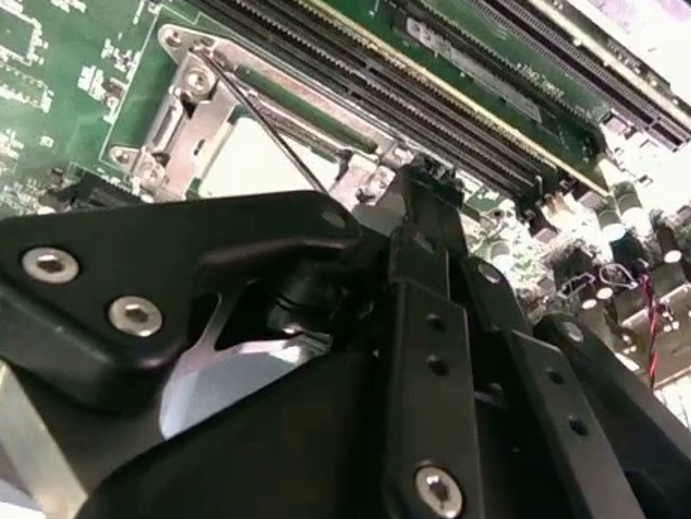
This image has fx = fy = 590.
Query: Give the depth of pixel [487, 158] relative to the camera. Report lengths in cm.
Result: ~20.0 centimetres
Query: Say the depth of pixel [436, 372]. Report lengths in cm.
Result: ~8.5 centimetres
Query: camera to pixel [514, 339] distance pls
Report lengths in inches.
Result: ~3.9 inches
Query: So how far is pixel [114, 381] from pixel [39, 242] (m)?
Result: ~0.021 metres
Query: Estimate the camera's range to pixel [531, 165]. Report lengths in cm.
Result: ~19.4 centimetres
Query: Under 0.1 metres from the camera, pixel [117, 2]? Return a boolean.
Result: false
